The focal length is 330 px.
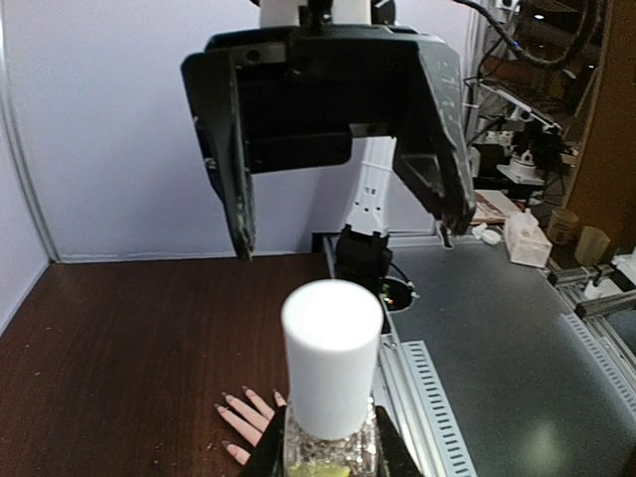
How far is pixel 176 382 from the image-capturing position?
439 mm

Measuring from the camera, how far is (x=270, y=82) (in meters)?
0.136

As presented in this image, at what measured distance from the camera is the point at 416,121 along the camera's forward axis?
0.449 ft

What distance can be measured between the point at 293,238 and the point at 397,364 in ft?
1.298

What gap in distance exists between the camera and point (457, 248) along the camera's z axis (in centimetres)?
76.0

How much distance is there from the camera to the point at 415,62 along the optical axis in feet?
0.387

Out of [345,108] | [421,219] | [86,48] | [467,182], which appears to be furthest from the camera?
[421,219]

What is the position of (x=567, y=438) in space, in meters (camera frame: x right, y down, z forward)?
(0.356, 0.281, 0.351)

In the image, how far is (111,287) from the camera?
601 millimetres

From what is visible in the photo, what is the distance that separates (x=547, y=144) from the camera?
10.360ft

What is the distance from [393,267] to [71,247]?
31.38 inches

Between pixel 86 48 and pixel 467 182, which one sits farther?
pixel 86 48

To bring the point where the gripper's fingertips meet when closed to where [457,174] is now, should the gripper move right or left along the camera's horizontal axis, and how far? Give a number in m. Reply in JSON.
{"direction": "right", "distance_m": 0.041}

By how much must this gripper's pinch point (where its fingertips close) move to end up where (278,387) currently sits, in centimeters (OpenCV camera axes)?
(-7.0, 14.6, 35.7)

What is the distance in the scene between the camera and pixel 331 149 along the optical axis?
158 millimetres

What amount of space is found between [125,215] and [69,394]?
0.421 m

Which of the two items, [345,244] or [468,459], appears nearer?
[468,459]

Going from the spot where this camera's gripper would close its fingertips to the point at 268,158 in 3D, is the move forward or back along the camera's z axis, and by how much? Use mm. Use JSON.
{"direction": "forward", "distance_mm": 63}

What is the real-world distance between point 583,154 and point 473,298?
2.573 metres

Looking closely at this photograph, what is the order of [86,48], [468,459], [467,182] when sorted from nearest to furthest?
[467,182] → [468,459] → [86,48]

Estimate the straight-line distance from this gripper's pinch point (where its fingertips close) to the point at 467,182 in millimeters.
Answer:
86

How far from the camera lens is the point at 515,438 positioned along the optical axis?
0.366 metres

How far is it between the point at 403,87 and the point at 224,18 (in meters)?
0.546

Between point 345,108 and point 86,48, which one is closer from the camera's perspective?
point 345,108

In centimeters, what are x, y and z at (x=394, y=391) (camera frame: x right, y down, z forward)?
(9.7, 20.5, 44.6)

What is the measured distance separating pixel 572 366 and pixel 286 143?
24.07 inches

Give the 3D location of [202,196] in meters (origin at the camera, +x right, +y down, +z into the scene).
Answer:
(-0.266, -0.112, 0.674)
